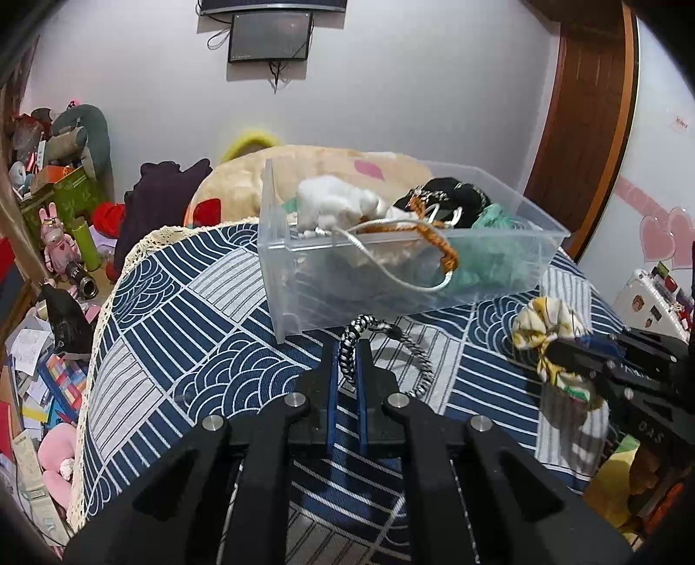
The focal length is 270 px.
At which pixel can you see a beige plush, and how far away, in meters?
(329, 165), 0.662 meters

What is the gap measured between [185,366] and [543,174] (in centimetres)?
245.7

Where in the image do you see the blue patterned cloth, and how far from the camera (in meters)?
[195,330], 0.170 meters

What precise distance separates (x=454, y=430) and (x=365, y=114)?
1580mm

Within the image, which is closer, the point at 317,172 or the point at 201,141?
the point at 317,172

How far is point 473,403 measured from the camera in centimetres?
14.0

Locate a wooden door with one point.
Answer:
[582,108]

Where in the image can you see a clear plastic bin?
[499,261]

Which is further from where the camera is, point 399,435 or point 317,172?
point 317,172

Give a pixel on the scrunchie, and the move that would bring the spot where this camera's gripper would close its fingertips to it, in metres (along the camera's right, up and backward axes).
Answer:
(547, 321), offset (0.131, 0.008, -0.009)

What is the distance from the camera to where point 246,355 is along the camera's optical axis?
15.9cm

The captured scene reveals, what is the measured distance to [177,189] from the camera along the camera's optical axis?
54.4cm

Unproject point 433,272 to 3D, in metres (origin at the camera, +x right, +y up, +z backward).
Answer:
(0.054, 0.005, -0.164)

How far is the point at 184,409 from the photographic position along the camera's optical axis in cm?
12.4

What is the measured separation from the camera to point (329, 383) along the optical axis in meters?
0.09

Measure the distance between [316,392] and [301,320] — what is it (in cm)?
8.2

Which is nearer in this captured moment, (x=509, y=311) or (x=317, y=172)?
(x=509, y=311)

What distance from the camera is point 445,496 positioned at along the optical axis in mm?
43

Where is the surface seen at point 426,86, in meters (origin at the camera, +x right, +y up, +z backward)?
(0.468, 1.164, -1.238)

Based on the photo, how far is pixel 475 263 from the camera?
0.553 ft

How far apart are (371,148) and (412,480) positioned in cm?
164.2

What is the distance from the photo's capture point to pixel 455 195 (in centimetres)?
20.6
